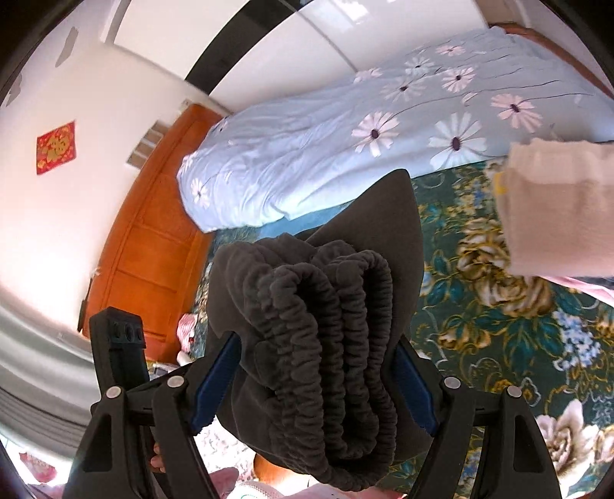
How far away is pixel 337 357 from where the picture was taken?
102mm

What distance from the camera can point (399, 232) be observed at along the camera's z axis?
11.8 cm

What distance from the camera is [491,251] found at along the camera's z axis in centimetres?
35.6

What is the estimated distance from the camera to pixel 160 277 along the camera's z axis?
3.908 feet

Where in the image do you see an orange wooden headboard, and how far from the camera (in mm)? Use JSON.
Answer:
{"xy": [154, 246], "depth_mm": 1195}

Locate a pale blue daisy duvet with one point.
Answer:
[345,154]

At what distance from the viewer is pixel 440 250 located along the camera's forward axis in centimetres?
45.1

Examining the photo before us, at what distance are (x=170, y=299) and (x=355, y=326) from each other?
138.5 cm

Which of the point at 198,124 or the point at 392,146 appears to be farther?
the point at 198,124

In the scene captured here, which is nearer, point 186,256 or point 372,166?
point 372,166

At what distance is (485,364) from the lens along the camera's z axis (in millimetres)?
297

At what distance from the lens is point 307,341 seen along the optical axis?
0.096m

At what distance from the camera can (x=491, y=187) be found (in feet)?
1.268

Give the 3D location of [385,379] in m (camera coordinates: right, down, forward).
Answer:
(0.038, 0.057, 0.107)

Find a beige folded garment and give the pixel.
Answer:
[557,211]

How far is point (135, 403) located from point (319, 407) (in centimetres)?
7.8

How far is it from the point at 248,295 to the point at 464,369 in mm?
403

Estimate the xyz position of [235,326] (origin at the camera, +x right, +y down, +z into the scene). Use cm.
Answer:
(-4.2, 3.3, 12.6)

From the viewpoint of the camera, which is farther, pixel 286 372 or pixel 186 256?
pixel 186 256

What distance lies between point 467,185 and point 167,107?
233.7 centimetres
